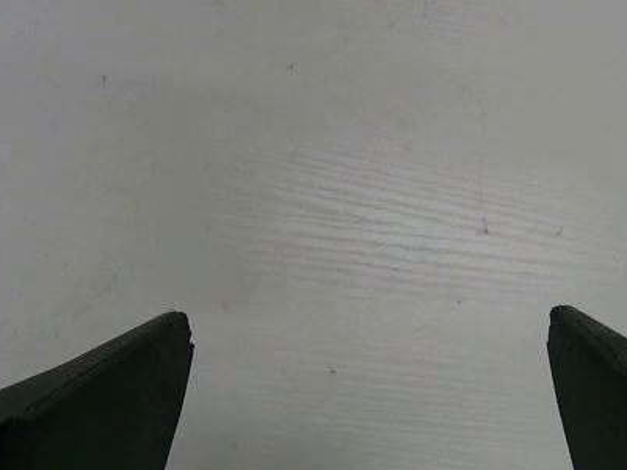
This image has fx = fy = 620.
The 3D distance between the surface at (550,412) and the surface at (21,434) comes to 9.9 inches.
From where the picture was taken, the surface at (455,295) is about 11.4 inches away.
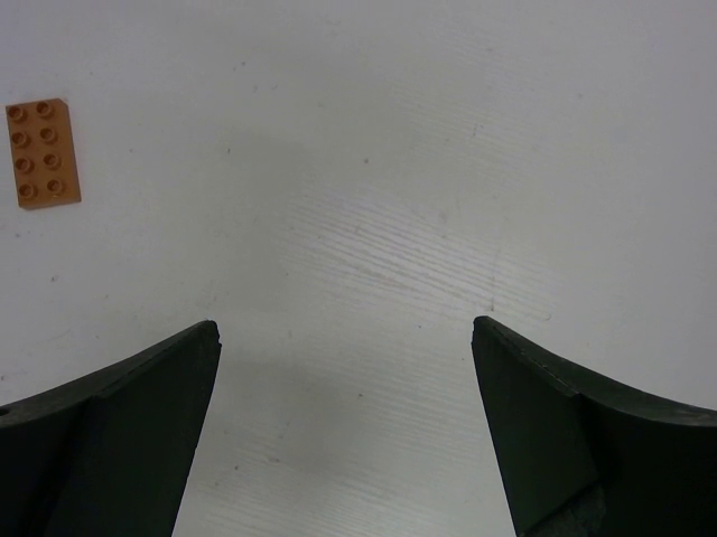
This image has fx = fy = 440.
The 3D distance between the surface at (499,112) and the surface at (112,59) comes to 10.0 inches.
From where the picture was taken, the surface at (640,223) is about 11.6 inches away.
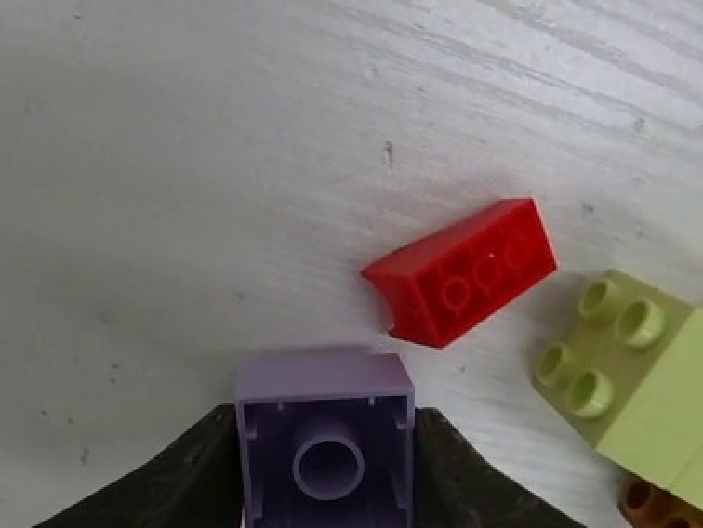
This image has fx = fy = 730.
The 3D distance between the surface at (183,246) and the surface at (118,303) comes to 0.7 inches.
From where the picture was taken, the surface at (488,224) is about 5.4 inches away.
